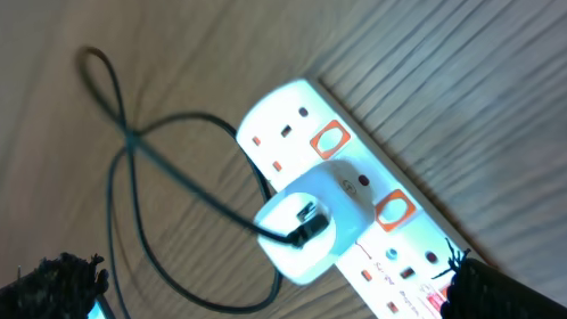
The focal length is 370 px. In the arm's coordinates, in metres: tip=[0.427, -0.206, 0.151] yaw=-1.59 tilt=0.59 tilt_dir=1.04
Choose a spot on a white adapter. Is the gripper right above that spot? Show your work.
White adapter: pixel (322, 193)
Where the gripper would land: (399, 169)
Offset right in the picture ≈ -0.028 m
Offset up in the picture ≈ -0.007 m
Picture right, in the arm's axes = (cos(yaw), sin(yaw)) = (cos(-1.59), sin(-1.59)) = (-0.019, -1.000)
Picture up, in the arm's axes = (-sin(yaw), cos(yaw)) = (1.000, -0.019)
Move = offset right · picture right + offset up · picture up = -0.028 · (-0.019, -1.000) + (-0.007) · (1.000, -0.019) = (-0.006, 0.028) m
New position = tip + move = (0.427, -0.206) + (-0.006, 0.028) = (0.421, -0.178) m
Length of the move = √((-0.006)² + 0.028²) = 0.029 m
Lined up (within 0.02 m)? 0.029 ≥ 0.02, so no
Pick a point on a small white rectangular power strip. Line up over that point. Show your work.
Small white rectangular power strip: pixel (297, 130)
Where the gripper would land: (399, 169)
Offset right in the picture ≈ -0.059 m
Offset up in the picture ≈ 0.021 m
Picture right, in the arm's axes = (cos(yaw), sin(yaw)) = (cos(-1.59), sin(-1.59)) = (-0.019, -1.000)
Picture up, in the arm's axes = (-sin(yaw), cos(yaw)) = (1.000, -0.019)
Move = offset right · picture right + offset up · picture up = -0.059 · (-0.019, -1.000) + 0.021 · (1.000, -0.019) = (0.022, 0.059) m
New position = tip + move = (0.427, -0.206) + (0.022, 0.059) = (0.449, -0.147) m
Length of the move = √(0.022² + 0.059²) = 0.063 m
Lined up before the move (within 0.02 m)? 0.063 ≥ 0.02, so no
